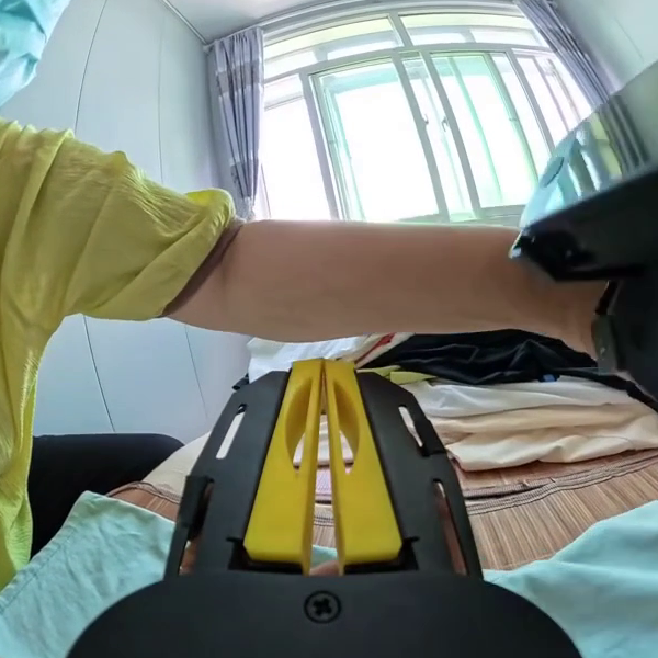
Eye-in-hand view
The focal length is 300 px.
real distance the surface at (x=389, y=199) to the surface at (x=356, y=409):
194.9 centimetres
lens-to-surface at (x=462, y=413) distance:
39.5 centimetres
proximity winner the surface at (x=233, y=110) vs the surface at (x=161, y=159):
the surface at (x=161, y=159)
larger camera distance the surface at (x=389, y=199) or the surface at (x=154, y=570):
the surface at (x=389, y=199)
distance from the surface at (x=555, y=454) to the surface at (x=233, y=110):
239.0 centimetres
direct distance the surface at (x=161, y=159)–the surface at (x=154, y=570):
180.7 centimetres
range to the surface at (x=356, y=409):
9.0 centimetres
